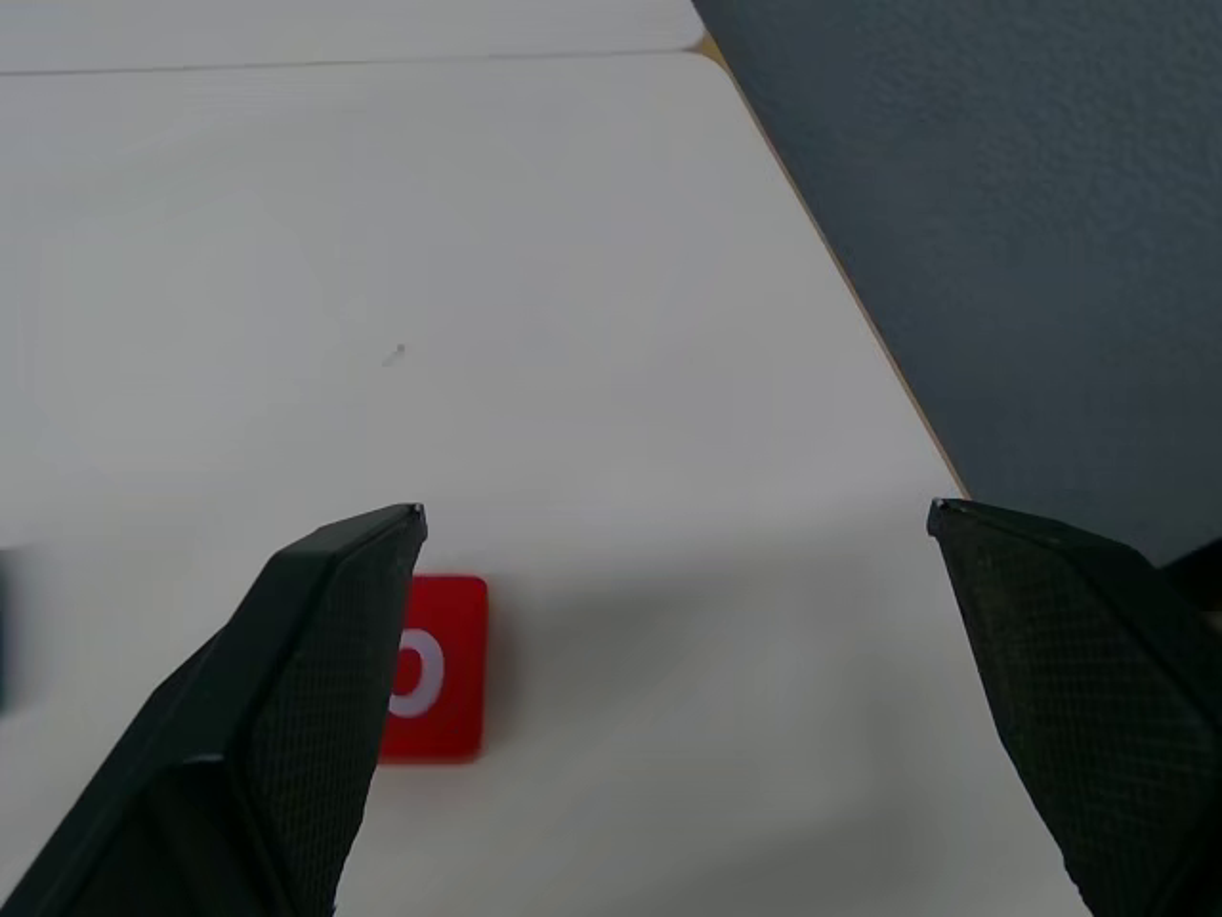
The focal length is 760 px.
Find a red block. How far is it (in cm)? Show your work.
Location: (434, 725)
Edge pixels: (430, 761), (441, 578)
Apparent span = sqrt((441 - 430)**2 + (761 - 578)**2) = 183 px
True span ~ 2.9 cm
Depth = focal length * true span / apparent span = 760 * 2.9 / 183 = 12.0 cm
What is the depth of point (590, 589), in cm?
14.4
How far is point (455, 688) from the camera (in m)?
0.120
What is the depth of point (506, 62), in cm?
23.2
